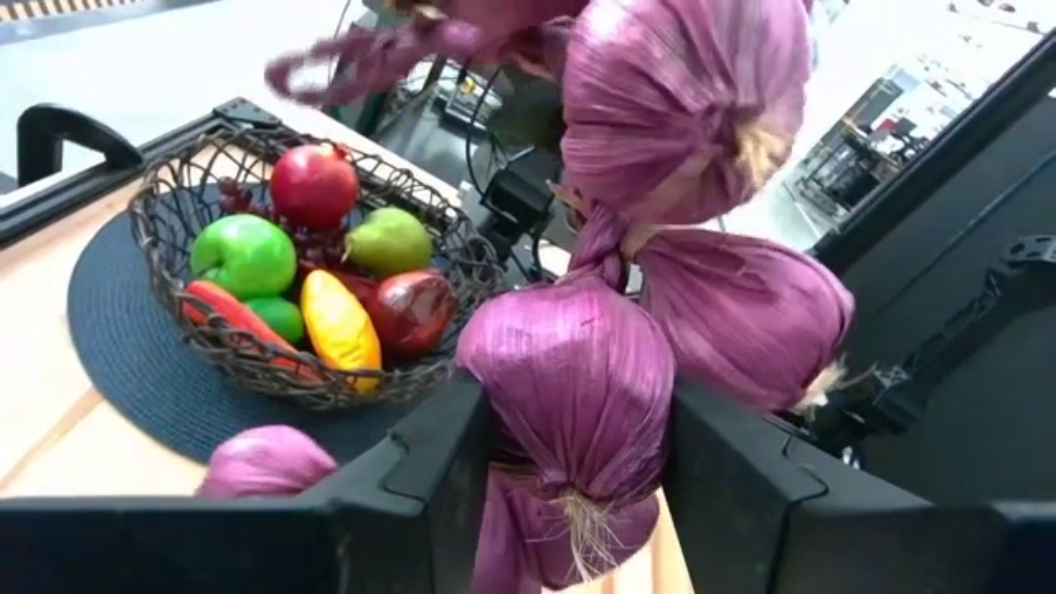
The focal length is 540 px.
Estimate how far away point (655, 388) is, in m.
0.092
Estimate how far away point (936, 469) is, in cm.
225.5
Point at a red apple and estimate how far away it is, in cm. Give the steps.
Location: (314, 175)
Edge pixels: (269, 187), (358, 187)
Size in the image = 358 - 269 = 89 px
Physical size ≈ 8.0 cm
Distance = focal length * physical size / size in the image = 540 * 8.0 / 89 = 48.5 cm
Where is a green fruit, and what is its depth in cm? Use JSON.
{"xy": [243, 253], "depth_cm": 43.4}
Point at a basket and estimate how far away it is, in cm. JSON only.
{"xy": [236, 154], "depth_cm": 62.9}
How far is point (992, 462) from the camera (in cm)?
207.2
